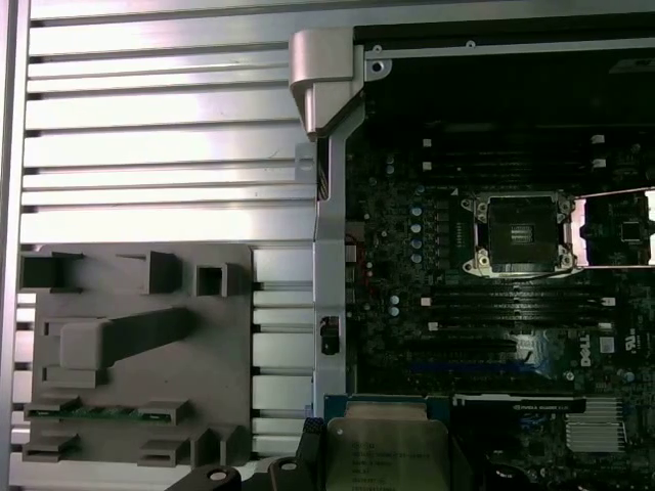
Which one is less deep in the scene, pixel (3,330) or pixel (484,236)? Pixel (484,236).
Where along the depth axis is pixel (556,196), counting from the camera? 34.7 centimeters.
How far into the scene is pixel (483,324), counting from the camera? 34.7 centimeters.
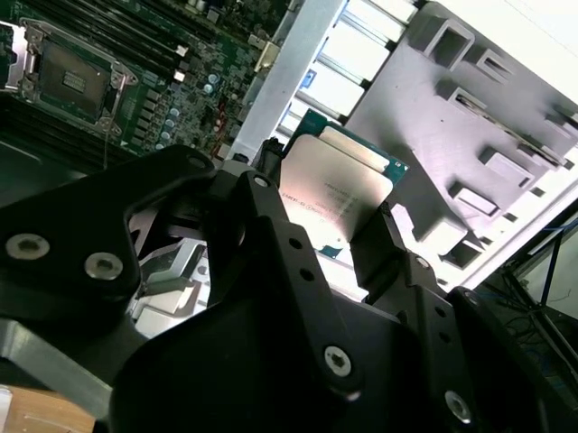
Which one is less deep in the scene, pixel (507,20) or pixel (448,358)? Pixel (448,358).
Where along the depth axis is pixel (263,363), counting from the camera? 6.6 centimeters.
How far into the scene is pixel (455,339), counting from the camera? 8.7 centimeters.
